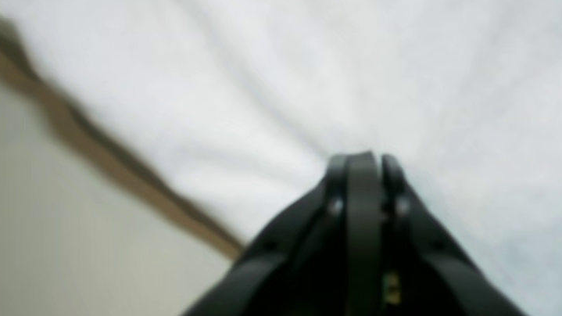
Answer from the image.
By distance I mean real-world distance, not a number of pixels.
<question>Between the spot at (204, 240) and the spot at (505, 34), how far is it? Round it.</question>
<answer>0.12 metres.</answer>
<question>How far away does the spot at (506, 150) sit from the point where this was shot? Round it.</question>
<answer>0.13 metres.</answer>
<question>Find the distance between the spot at (288, 271) and the camera. Round it.</question>
<answer>0.08 metres.</answer>
<question>When you look at this photo, can you tell me which of the two, the spot at (204, 240) or the spot at (245, 289), is positioned farther away from the camera that took it?</question>
<answer>The spot at (204, 240).</answer>
<question>Looking at this photo, is the spot at (359, 313) farther from the camera than the spot at (268, 190)? Reply YES or NO.</question>
<answer>NO.</answer>
<question>Give me the range from the camera to the spot at (505, 34). Round it.</question>
<answer>0.14 metres.</answer>
